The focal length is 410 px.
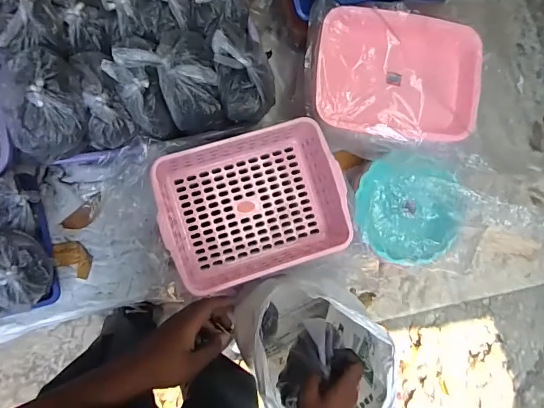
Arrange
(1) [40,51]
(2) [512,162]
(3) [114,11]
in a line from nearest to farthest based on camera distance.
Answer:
(1) [40,51], (3) [114,11], (2) [512,162]

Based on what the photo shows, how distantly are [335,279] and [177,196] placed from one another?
0.41 m

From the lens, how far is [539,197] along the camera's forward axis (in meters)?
1.52

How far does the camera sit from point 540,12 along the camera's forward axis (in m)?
1.49

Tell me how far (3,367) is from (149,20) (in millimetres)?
1057

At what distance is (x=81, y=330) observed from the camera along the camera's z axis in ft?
3.88

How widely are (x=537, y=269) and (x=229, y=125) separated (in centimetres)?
129.8

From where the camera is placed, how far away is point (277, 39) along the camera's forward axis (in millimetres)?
892

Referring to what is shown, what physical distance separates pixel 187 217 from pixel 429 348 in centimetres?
108.2

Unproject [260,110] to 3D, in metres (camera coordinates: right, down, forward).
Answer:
(-0.021, -0.164, 0.713)

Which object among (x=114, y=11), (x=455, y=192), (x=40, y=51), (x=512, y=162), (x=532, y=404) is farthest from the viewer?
(x=532, y=404)

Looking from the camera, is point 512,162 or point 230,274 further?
point 512,162

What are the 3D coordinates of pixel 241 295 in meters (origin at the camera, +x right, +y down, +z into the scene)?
(-0.073, 0.219, 0.974)

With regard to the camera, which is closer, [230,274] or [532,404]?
[230,274]

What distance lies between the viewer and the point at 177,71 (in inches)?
25.60

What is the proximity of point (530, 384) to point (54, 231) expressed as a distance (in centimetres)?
163.3

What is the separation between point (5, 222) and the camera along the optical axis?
27.02 inches

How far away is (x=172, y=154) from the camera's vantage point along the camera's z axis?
683mm

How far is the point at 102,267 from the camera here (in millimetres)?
824

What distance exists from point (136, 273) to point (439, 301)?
1.04m

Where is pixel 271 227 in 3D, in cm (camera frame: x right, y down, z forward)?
(-0.2, 4.4, 76.6)

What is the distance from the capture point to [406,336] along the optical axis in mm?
1407
